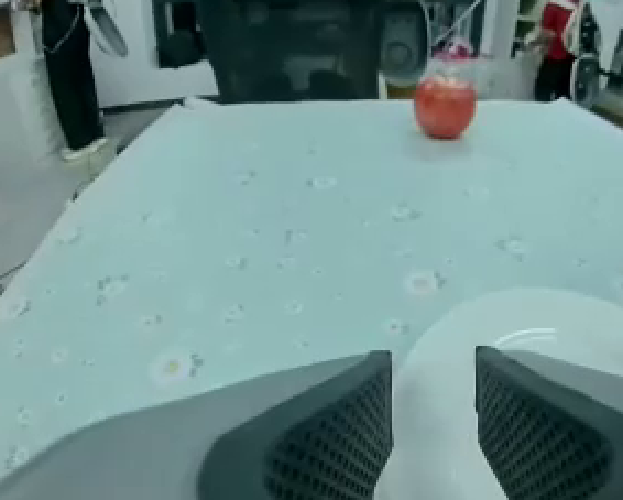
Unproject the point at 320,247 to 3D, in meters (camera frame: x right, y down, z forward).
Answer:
(0.006, -0.001, 0.247)

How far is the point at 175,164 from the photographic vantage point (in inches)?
14.48

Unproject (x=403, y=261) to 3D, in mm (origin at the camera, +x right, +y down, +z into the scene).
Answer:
(63, 9, 228)

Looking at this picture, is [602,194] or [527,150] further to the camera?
[527,150]

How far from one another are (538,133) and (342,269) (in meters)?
0.364

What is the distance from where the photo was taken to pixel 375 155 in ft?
1.159

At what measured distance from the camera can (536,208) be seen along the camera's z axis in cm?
25.0

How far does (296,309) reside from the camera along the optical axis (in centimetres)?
20.9

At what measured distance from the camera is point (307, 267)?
0.234 meters

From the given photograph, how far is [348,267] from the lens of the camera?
22.9 cm

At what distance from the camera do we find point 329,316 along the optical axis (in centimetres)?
20.2

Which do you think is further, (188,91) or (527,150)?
(188,91)

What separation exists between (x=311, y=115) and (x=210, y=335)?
1.174 ft

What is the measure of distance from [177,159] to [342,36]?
66.3 cm

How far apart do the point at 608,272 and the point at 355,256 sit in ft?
0.620

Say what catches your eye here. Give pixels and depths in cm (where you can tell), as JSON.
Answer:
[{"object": "plate", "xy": [593, 335]}, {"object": "apple", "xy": [441, 104], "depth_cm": 34.2}]

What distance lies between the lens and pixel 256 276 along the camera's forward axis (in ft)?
0.763

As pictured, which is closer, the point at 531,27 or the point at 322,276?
the point at 322,276
